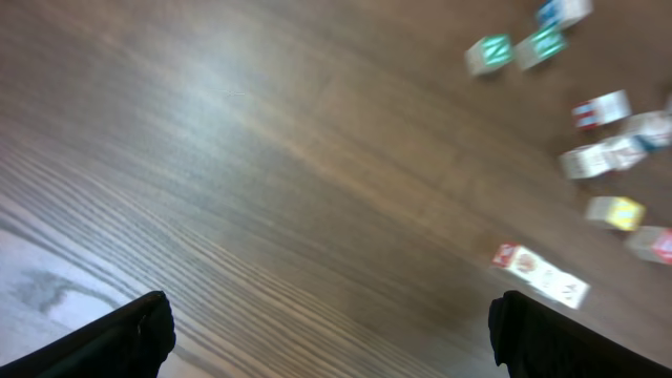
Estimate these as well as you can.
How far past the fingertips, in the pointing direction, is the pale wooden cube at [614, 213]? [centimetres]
about 24.6 cm
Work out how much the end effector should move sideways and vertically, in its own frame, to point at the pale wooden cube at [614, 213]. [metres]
0.302 m right, then 0.112 m down
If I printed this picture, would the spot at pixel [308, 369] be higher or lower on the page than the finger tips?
lower
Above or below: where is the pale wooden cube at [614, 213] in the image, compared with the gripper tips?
above
